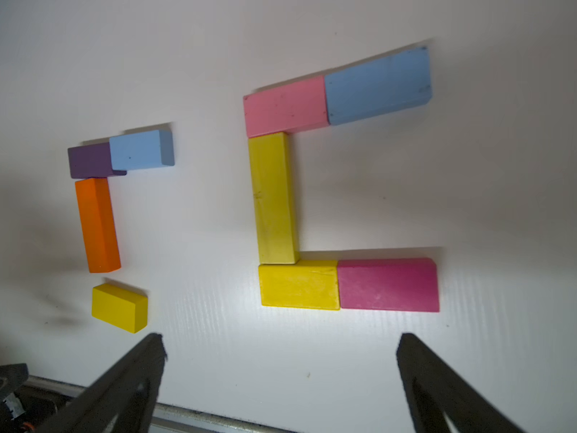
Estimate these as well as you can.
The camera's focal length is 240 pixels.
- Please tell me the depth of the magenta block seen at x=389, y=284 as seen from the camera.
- Somewhere near 16.0cm.
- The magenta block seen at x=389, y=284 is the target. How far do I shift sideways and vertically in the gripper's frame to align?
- Go 7.4cm to the right and 2.2cm down.
